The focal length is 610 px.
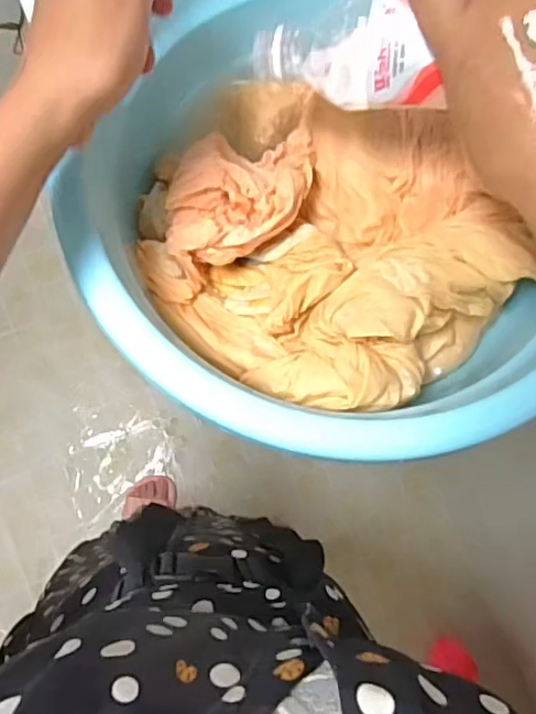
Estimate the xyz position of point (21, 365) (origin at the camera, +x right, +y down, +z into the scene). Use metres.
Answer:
(-0.516, 0.019, 1.268)

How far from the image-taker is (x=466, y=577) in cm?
125.0

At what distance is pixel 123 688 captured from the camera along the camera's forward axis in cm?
19.9

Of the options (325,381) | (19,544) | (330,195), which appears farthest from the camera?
(19,544)

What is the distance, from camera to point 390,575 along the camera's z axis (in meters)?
1.295

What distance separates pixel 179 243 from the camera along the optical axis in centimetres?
43.7

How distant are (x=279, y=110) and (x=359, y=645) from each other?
0.418 m

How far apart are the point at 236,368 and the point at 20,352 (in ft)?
3.120

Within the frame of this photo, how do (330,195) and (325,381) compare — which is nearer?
(325,381)

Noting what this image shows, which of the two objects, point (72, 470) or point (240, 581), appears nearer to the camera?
point (240, 581)

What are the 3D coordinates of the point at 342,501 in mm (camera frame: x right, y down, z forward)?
(159, 309, 1301)

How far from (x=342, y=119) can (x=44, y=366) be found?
3.226ft

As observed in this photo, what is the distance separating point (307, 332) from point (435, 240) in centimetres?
11.0

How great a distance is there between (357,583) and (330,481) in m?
0.230

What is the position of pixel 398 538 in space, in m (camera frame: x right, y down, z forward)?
(0.279, 0.388, 1.295)

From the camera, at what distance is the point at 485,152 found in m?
0.309

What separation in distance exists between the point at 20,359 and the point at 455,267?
106.0 centimetres

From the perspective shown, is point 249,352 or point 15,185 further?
point 249,352

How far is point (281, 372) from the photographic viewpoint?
416 millimetres

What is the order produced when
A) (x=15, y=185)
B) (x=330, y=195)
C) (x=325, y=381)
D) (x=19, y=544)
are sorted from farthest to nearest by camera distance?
(x=19, y=544), (x=330, y=195), (x=325, y=381), (x=15, y=185)

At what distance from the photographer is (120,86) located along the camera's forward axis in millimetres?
305

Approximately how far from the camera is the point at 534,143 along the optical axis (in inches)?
11.14

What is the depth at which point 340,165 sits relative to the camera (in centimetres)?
46.5
